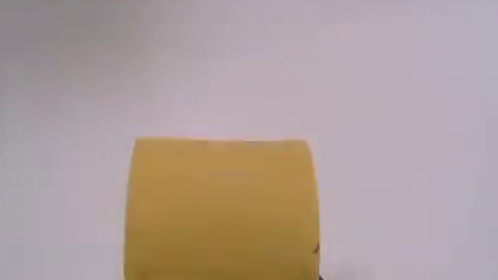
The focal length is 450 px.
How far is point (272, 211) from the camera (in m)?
0.07
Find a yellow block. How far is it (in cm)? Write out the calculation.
Position in the image: (223, 243)
Edges: (125, 274), (317, 274)
Apparent size = 317 − 125 = 192 px
True size ≈ 3.2 cm
Distance from the camera = focal length × true size / apparent size = 450 × 3.2 / 192 = 7.5 cm
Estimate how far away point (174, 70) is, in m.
0.18
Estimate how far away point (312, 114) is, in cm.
20.5
